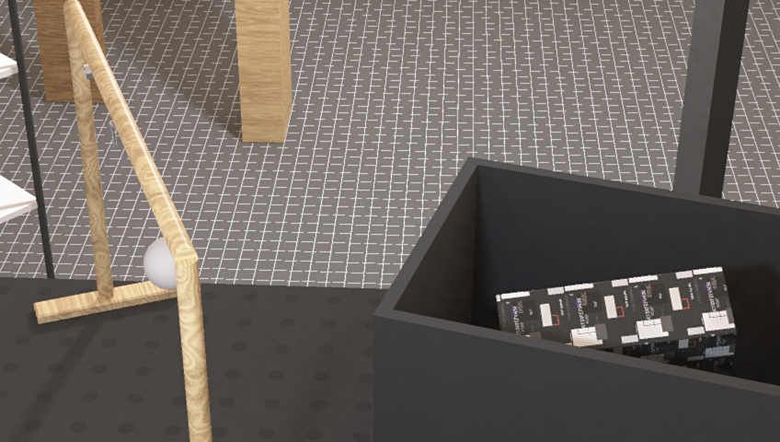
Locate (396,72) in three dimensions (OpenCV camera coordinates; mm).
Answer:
(20, -437, 4305)

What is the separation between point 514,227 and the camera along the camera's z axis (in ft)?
5.01

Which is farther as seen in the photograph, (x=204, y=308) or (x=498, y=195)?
(x=204, y=308)

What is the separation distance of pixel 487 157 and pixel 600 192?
94.47 inches

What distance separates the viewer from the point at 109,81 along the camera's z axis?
51.95 inches

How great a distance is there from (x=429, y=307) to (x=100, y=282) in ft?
1.43

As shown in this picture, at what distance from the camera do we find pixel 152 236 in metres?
3.53

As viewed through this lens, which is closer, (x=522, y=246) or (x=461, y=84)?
(x=522, y=246)

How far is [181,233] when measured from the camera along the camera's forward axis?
110.1 cm

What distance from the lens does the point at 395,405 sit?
1.32 metres

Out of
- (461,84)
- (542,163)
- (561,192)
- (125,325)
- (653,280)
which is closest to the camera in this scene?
(653,280)

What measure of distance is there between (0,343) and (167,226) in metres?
0.58

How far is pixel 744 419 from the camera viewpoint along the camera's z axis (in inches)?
47.36

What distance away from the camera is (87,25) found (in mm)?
1427

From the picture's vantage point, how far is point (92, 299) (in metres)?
1.66

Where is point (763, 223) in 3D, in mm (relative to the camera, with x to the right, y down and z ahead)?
(366, 2, 1430)

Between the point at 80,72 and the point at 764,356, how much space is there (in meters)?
0.76
